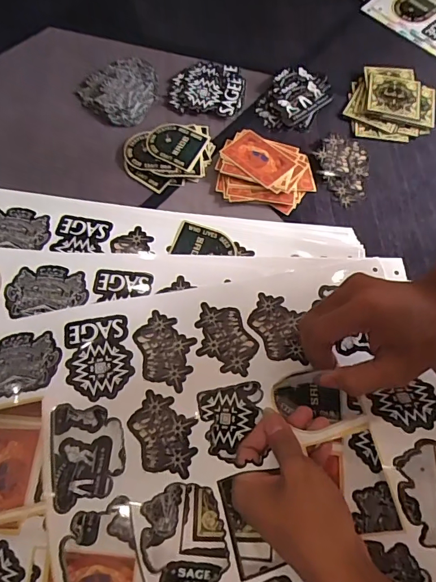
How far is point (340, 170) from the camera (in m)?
0.503
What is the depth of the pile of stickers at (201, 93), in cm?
55.3
